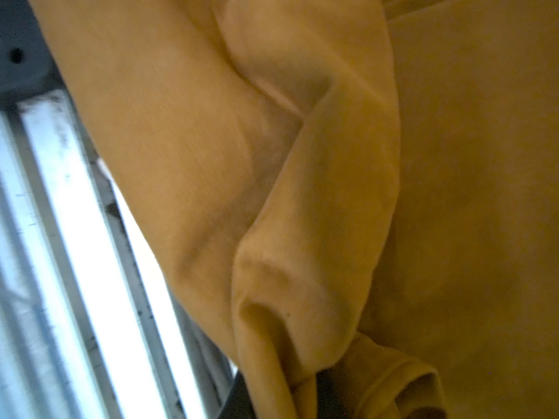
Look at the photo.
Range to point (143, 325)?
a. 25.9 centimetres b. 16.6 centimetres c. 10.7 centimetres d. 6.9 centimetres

c.

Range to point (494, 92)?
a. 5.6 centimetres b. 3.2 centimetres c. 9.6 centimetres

c.

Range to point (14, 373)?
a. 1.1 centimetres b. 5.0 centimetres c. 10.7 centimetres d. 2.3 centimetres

c.

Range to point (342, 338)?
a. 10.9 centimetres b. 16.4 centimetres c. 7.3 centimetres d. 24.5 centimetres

c.

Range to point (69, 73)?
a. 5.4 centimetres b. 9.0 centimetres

b.

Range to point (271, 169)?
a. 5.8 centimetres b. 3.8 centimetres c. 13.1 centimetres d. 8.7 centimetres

d.

